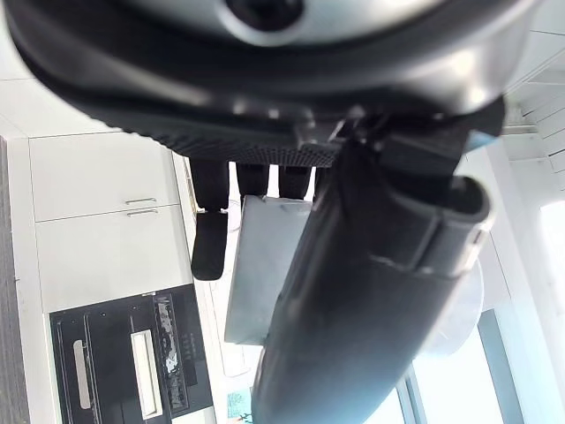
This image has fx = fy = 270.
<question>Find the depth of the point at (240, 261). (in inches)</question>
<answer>approx. 4.2 in</answer>
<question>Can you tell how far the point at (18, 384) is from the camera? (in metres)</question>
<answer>approx. 1.054 m</answer>
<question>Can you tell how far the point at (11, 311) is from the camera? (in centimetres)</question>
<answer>approx. 110.8 cm</answer>
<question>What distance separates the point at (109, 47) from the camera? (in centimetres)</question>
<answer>approx. 4.5 cm</answer>
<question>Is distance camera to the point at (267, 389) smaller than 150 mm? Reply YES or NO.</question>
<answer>YES</answer>
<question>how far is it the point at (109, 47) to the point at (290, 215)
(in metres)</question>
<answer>approx. 0.079 m</answer>
